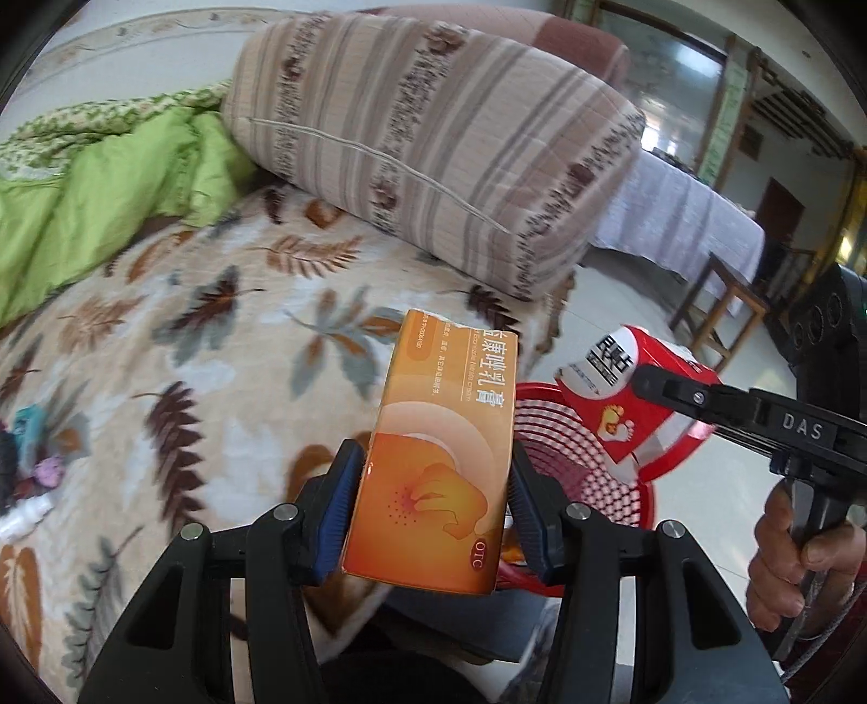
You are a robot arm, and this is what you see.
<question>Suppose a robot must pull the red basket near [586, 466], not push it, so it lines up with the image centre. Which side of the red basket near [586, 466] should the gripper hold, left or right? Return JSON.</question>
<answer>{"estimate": "left"}</answer>
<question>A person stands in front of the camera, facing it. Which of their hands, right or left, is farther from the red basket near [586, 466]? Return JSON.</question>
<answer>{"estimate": "right"}</answer>
